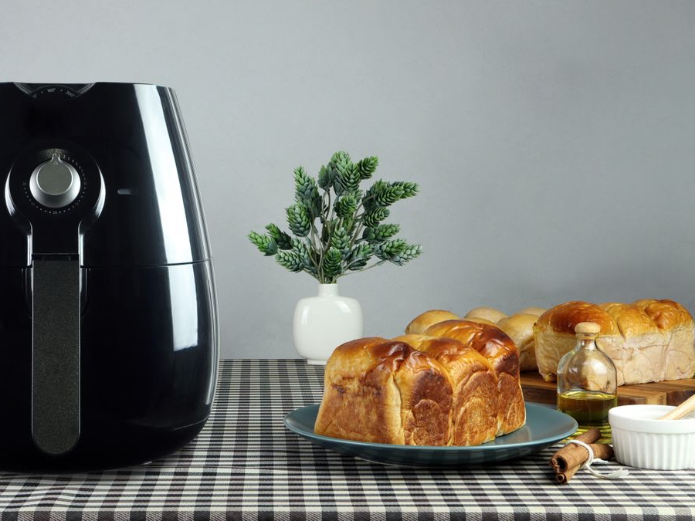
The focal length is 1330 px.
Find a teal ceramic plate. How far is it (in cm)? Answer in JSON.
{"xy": [445, 456], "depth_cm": 111.4}
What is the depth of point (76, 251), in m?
1.083
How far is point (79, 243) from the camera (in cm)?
108.3
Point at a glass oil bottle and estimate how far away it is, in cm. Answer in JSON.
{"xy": [588, 383], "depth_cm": 129.6}
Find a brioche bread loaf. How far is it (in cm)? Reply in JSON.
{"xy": [425, 387], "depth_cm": 117.6}
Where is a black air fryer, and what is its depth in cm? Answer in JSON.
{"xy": [55, 278], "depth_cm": 107.4}
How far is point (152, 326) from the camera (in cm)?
110.8
